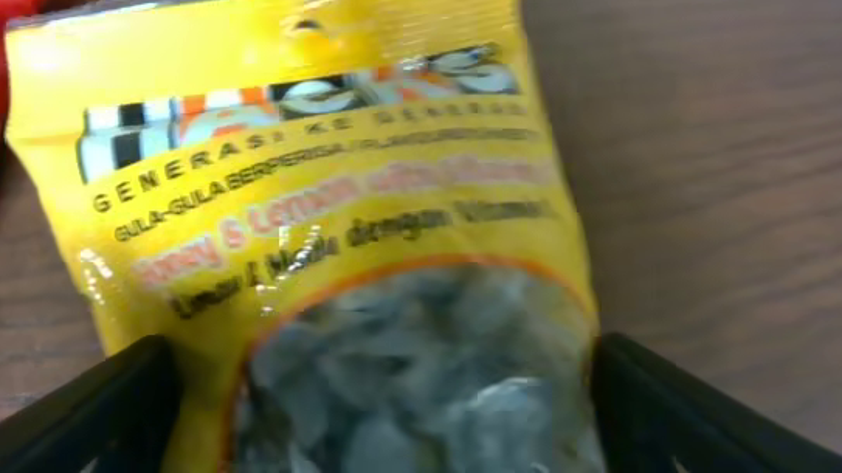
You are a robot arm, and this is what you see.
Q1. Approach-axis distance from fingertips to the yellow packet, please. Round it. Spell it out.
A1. one centimetre

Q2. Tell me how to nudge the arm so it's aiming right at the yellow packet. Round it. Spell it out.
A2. two centimetres to the left, four centimetres up

